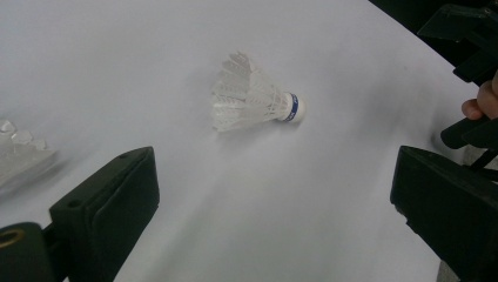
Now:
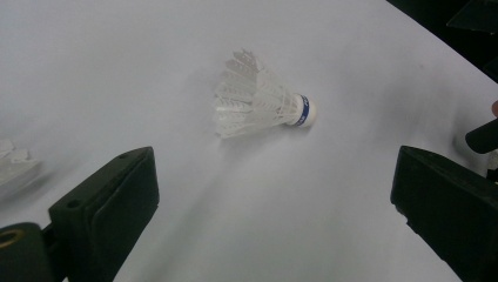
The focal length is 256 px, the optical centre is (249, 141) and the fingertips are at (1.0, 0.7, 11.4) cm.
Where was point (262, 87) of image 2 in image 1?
[255, 86]
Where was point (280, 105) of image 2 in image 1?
[271, 102]
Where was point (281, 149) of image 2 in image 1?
[273, 143]
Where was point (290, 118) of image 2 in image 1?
[281, 114]
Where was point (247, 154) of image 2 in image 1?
[241, 147]
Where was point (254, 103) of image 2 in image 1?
[247, 101]
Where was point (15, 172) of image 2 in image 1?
[36, 159]
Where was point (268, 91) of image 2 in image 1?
[260, 89]
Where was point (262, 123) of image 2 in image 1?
[255, 119]
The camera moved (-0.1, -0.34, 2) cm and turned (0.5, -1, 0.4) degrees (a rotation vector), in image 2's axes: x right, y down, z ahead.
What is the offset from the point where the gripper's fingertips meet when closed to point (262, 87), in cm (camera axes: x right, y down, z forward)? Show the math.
Match in image 1: (255, 86)
Lens distortion: small
Corrected for the turn = (255, 86) rotated by (-0.5, 1, -0.4) degrees = (259, 88)
Disparity in x = 259 - 262 = -3 px, too small to triangulate
Estimated depth: about 16.2 cm
Right of the camera = (x - centre x) * depth / focal length = (262 - 249) * 16.2 / 256 = 0.8 cm
Down from the camera = (y - centre y) * depth / focal length = (87 - 141) * 16.2 / 256 = -3.4 cm
From the fingertips = (right, down, depth) - fingertips = (0.8, -3.4, 16.2) - (1.0, 0.7, 11.4) = (-0.2, -4.1, 4.8) cm
If I closed now, would that point be between the fingertips? no
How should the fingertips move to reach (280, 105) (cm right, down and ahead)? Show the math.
Match in image 1: (271, 102)
Lens distortion: small
Corrected for the turn = (271, 102) rotated by (-0.5, 1, -0.4) degrees = (275, 104)
Disparity in x = 275 - 280 = -5 px, too small to triangulate
Estimated depth: about 18.0 cm
Right of the camera = (x - centre x) * depth / focal length = (280 - 249) * 18.0 / 256 = 2.2 cm
Down from the camera = (y - centre y) * depth / focal length = (105 - 141) * 18.0 / 256 = -2.5 cm
From the fingertips = (right, down, depth) - fingertips = (2.2, -2.5, 18.0) - (1.0, 0.7, 11.4) = (1.2, -3.2, 6.6) cm
If I closed now, would that point be between the fingertips? no
